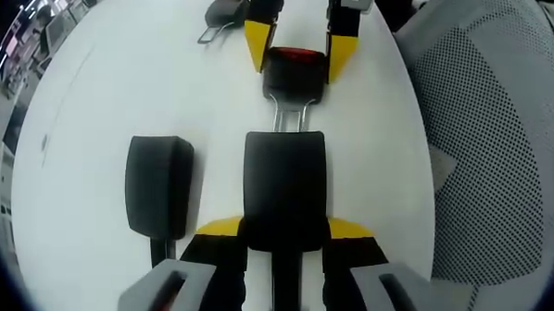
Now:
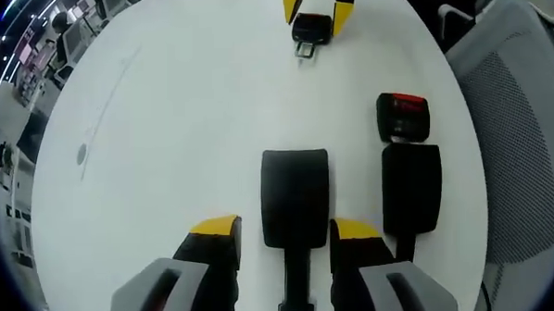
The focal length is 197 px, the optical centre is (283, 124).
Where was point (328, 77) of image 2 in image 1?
[228, 58]
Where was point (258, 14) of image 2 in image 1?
[191, 2]
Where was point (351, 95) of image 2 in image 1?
[246, 76]
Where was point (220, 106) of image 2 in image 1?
[130, 92]
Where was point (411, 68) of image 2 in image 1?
hidden
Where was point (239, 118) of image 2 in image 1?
[140, 101]
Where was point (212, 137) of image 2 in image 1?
[119, 120]
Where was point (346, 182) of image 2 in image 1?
[215, 171]
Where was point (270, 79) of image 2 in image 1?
[174, 63]
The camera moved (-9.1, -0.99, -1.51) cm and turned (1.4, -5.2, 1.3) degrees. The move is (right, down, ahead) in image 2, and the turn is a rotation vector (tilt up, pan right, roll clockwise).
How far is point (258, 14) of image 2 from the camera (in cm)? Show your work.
Match in image 1: (191, 2)
Lens distortion: too large to triangulate
Depth ≈ 28.7 cm
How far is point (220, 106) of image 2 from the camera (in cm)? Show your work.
Match in image 1: (130, 92)
Lens distortion: too large to triangulate
Depth ≈ 20.5 cm
